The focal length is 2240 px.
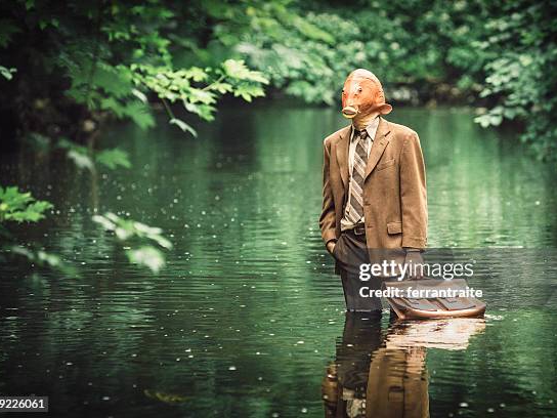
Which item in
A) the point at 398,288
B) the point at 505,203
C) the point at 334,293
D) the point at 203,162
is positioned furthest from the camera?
the point at 203,162

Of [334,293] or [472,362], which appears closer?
[472,362]

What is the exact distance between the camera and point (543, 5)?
29.0 metres

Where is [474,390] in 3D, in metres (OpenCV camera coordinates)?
(1.01, 0.94, 11.56)

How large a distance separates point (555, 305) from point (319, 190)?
18012 millimetres

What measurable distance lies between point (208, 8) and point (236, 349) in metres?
5.89

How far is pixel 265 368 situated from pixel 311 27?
4.66m

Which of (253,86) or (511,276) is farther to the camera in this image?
(511,276)

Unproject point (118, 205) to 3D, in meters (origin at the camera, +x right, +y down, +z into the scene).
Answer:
(-2.15, -0.05, 30.15)

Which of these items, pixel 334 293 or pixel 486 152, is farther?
pixel 486 152

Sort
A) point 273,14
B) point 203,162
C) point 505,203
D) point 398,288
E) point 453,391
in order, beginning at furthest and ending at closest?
point 203,162 > point 505,203 > point 398,288 > point 453,391 > point 273,14

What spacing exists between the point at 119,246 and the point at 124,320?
23.7ft

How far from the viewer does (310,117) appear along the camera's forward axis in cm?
7773

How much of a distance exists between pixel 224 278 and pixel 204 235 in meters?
5.62

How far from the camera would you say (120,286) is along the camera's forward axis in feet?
58.7

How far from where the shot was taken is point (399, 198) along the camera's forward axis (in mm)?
13694

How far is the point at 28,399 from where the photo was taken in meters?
11.4

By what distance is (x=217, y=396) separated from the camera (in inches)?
451

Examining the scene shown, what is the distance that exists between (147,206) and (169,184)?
572cm

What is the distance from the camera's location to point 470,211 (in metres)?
28.3

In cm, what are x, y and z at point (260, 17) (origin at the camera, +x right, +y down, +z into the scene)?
(-6, -67, 791)

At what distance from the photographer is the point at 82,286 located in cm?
1795

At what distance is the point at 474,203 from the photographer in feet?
99.0
